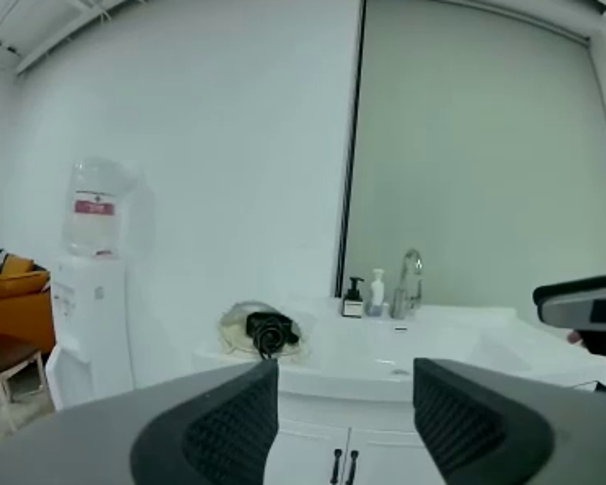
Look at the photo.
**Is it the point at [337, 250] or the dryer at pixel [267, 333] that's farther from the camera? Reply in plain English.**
The point at [337, 250].

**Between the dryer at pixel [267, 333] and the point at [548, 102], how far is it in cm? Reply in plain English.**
171 centimetres or so.

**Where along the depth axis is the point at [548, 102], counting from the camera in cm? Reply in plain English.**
82 centimetres.

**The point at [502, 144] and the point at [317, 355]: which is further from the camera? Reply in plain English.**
My answer is the point at [502, 144].

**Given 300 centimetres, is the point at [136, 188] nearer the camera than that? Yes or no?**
yes

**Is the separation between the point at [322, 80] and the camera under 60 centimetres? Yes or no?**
no

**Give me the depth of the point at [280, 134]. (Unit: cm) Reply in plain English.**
It's about 101 centimetres away.

